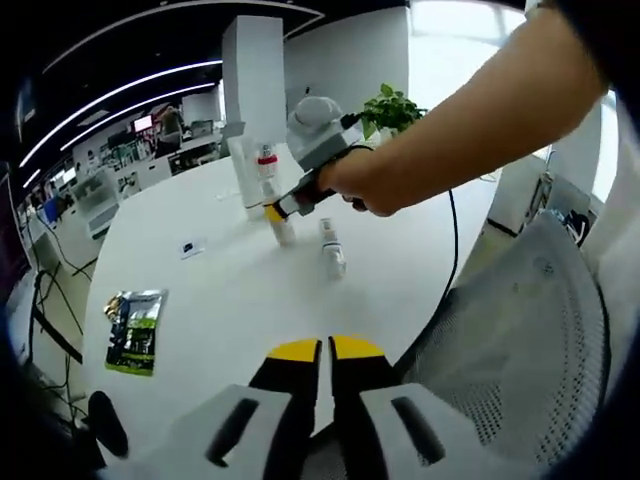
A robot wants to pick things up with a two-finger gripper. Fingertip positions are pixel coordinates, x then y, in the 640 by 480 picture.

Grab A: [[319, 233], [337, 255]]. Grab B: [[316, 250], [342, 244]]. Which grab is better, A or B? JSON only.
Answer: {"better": "B", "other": "too_narrow"}

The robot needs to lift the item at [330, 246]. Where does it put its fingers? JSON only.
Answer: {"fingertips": [[315, 250], [342, 246]]}

